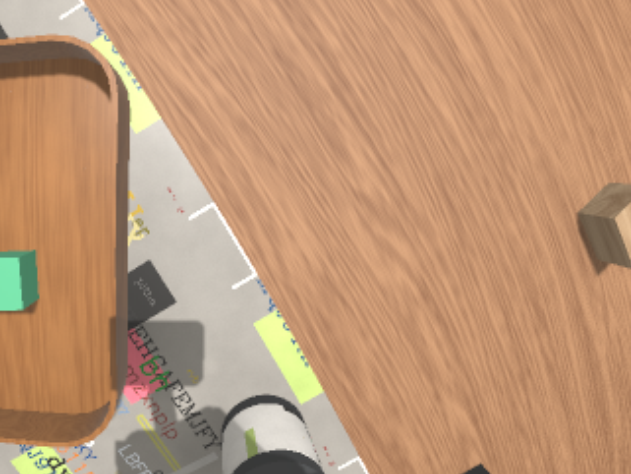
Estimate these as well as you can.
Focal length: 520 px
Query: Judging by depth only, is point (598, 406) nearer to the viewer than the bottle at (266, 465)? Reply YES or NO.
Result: NO
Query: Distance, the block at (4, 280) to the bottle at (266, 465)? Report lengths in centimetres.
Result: 18 cm
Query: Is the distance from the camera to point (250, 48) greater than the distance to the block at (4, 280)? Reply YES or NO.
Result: YES
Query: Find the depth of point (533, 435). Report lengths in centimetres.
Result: 39 cm
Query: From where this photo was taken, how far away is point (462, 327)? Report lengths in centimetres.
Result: 36 cm
